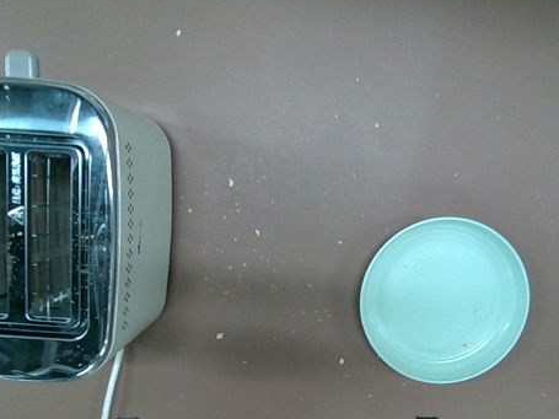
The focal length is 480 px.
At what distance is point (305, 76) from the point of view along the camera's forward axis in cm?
55.6

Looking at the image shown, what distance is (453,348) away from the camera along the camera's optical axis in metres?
0.553

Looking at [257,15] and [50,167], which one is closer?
[50,167]

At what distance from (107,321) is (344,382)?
30.5 centimetres

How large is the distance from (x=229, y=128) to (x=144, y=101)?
10.2 cm

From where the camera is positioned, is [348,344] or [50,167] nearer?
[50,167]

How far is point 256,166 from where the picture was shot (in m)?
0.563

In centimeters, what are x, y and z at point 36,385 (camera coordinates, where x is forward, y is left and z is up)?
(58.9, 30.1, -21.8)

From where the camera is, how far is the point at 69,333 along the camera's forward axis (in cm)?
39.5

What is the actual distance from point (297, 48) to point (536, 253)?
370 millimetres

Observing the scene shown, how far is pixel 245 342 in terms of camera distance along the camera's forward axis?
572 millimetres

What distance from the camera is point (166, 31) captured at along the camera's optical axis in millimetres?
562

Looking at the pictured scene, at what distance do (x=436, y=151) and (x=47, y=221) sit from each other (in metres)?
0.410

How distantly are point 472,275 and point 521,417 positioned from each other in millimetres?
196

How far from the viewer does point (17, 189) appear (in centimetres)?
38.9

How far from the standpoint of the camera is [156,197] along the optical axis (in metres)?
0.497

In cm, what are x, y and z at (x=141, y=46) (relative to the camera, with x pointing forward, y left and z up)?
(56.4, 15.5, 18.4)

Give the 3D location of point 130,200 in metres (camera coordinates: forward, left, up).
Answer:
(0.421, 0.128, 0.007)

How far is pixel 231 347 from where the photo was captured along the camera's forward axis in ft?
1.882

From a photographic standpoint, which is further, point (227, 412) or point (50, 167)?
point (227, 412)

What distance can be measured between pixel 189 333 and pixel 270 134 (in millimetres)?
257
